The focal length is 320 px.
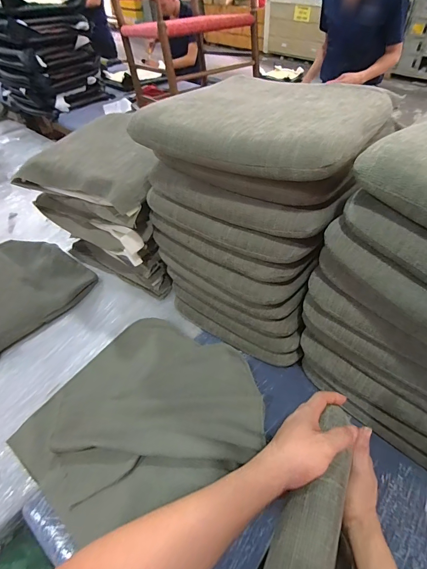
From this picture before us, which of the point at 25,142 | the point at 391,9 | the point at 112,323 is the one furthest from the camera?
the point at 25,142

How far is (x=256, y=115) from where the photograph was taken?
55.5 cm

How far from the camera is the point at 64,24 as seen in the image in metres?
1.684

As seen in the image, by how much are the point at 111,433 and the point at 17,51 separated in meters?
1.959

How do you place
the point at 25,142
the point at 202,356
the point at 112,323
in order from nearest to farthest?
the point at 202,356 < the point at 112,323 < the point at 25,142

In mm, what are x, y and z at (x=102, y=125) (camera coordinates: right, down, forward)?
(-368, -534, 1070)

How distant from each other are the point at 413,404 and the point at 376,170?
0.478 metres

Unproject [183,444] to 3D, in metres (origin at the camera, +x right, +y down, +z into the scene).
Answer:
(-0.067, 0.376, 0.788)

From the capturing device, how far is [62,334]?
3.375 ft

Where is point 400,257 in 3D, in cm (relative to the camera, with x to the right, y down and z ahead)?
(25.8, -3.8, 41.6)

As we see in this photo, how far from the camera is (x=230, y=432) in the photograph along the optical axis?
79.2cm

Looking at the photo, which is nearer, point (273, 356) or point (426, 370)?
point (426, 370)

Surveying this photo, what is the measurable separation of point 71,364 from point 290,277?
26.79 inches

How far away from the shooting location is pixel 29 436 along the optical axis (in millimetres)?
828

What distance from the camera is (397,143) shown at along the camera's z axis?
0.426 metres

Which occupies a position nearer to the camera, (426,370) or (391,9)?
(426,370)

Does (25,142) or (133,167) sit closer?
(133,167)

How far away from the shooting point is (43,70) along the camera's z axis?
1.708m

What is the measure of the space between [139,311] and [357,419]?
703mm

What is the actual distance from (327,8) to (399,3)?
36.7 cm

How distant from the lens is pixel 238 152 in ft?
1.626

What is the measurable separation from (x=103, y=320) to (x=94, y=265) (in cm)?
27.5

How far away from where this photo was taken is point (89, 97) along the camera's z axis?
2006 millimetres
